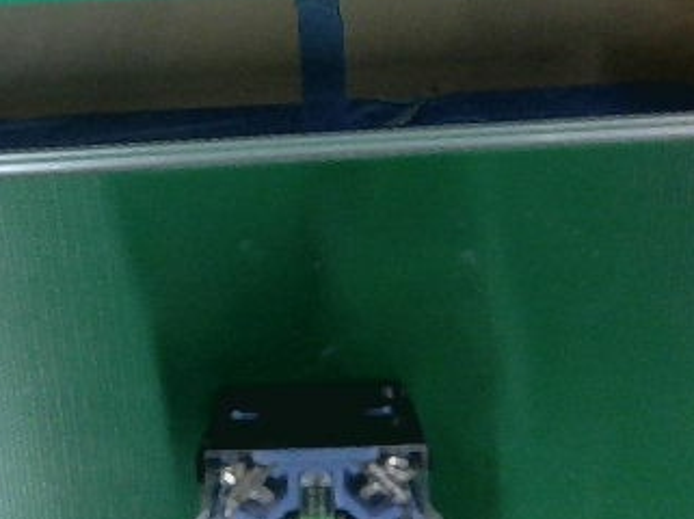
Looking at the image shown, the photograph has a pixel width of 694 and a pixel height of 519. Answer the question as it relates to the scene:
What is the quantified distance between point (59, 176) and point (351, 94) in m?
0.087

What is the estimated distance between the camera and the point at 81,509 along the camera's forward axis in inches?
6.83

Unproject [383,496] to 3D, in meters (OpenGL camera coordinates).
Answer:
(0.005, -0.035, -0.152)

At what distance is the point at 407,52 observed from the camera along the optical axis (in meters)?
0.227

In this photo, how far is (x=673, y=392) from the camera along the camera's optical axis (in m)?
0.176

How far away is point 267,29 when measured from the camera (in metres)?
0.223

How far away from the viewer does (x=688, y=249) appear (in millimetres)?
170

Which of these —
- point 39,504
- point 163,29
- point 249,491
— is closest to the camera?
point 249,491

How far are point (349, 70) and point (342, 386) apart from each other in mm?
85

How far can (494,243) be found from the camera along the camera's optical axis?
0.168 metres

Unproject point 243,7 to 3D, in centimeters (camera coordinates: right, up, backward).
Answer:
(-2.3, 5.6, -22.2)

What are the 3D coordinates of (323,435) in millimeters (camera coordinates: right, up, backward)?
(-4, -27, -156)

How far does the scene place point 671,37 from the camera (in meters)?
0.231

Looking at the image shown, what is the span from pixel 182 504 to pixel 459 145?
0.255 feet

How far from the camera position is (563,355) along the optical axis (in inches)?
6.81

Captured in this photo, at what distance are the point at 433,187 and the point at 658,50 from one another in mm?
94

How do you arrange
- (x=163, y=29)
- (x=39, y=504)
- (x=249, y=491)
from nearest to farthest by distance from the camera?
(x=249, y=491), (x=39, y=504), (x=163, y=29)

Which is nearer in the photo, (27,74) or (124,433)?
(124,433)

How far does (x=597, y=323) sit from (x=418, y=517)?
0.046 m

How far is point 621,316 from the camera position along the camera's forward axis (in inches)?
6.78

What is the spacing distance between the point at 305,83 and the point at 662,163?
8.9 cm

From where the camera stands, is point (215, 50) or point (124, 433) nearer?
point (124, 433)

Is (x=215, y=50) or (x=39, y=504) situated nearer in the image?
(x=39, y=504)
